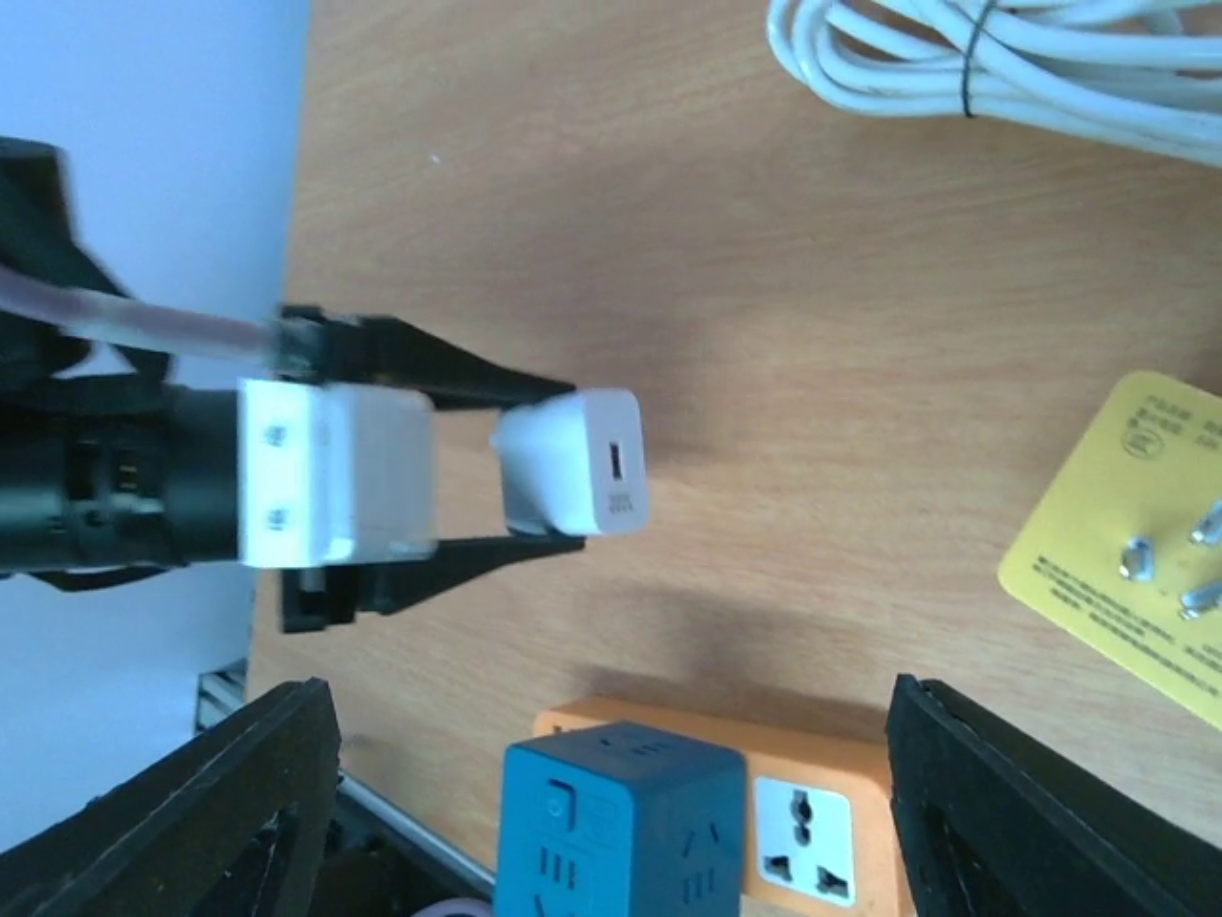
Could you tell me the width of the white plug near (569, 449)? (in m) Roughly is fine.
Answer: 0.05 m wide.
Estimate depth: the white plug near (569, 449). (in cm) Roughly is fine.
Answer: Roughly 26 cm from the viewpoint.
